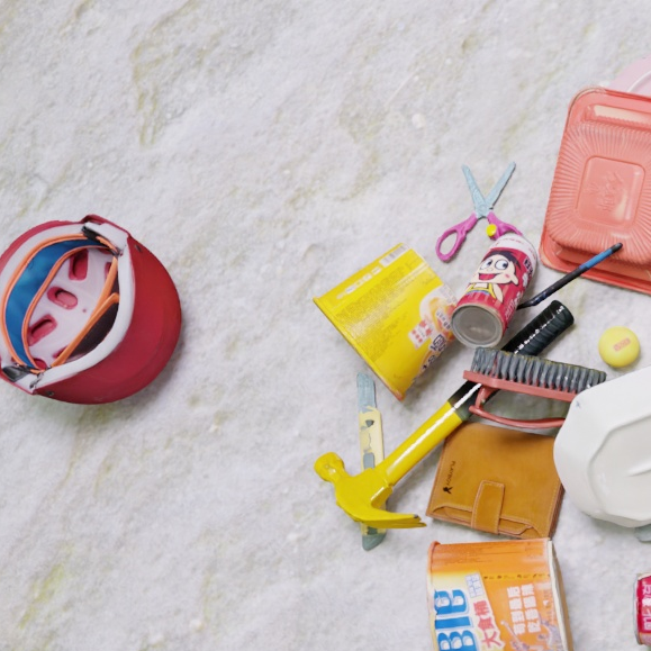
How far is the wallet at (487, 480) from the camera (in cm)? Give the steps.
Edge pixels: (437, 470), (563, 495)
True size parallel to the image plane ≈ 12.8 cm
Size in pixels = √((563 - 437)² + (495 - 470)²) = 128 px
Focal length ≈ 1030 px
Distance = focal length · true size / size in pixels = 1030 · 12.8 / 128 = 103.0 cm
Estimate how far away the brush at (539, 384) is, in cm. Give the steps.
Edge pixels: (473, 354), (605, 381)
True size parallel to the image plane ≈ 12.8 cm
Size in pixels = √((605 - 473)² + (381 - 354)²) = 135 px
Distance = focal length · true size / size in pixels = 1030 · 12.8 / 135 = 97.7 cm
